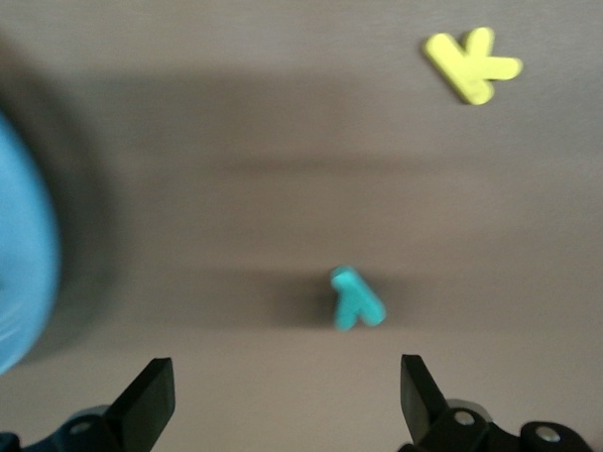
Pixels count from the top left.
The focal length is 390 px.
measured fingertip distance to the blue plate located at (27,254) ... 5 inches
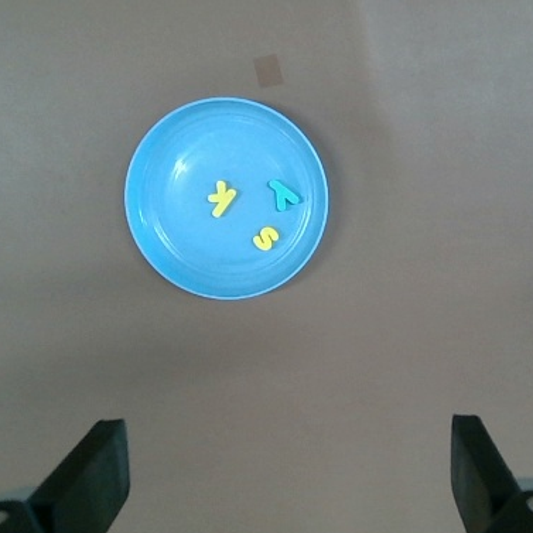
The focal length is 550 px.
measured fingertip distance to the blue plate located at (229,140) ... 16 inches
